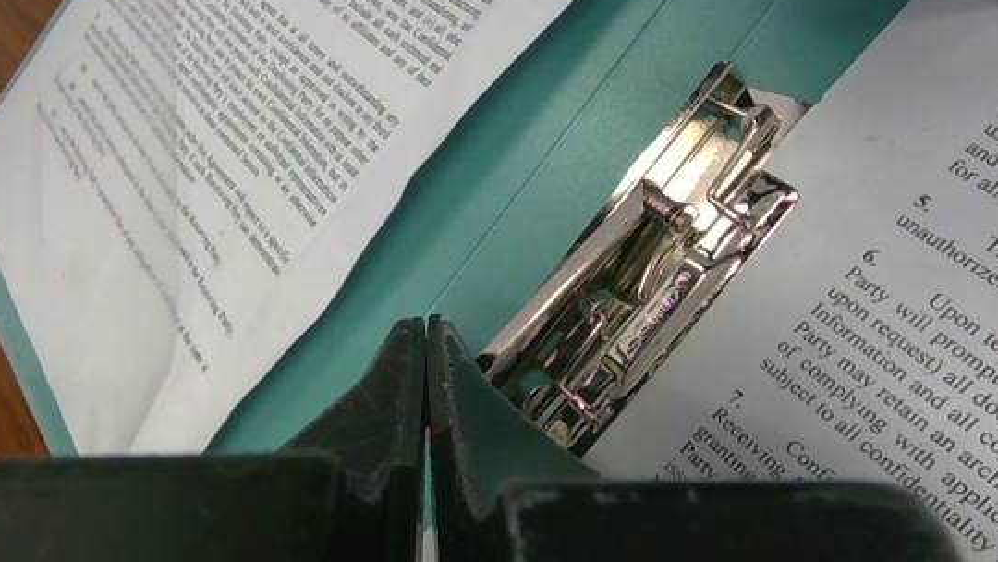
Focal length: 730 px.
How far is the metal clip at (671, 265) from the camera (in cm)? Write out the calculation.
Actual span ≈ 3.0 cm
Edge pixels: (603, 209), (712, 299)
Apparent span = √((712 − 603)² + (299 − 209)²) = 141 px
Distance from the camera = focal length × actual span ÷ apparent span = 730 × 3.0 ÷ 141 = 15.5 cm
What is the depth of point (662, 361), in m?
0.144
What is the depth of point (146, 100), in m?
0.256
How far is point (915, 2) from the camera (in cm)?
13.7
